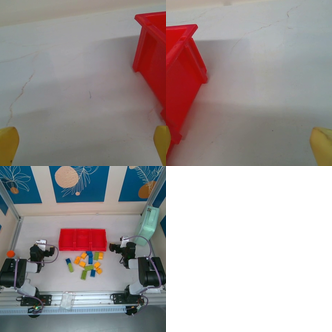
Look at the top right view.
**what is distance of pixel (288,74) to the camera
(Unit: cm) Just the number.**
21.2

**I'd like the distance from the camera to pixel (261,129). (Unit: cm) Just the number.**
16.5

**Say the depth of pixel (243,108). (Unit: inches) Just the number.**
7.2

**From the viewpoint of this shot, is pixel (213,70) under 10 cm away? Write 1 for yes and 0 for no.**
0

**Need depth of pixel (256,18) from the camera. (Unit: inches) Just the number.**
12.9

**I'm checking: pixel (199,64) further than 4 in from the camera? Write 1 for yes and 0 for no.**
1

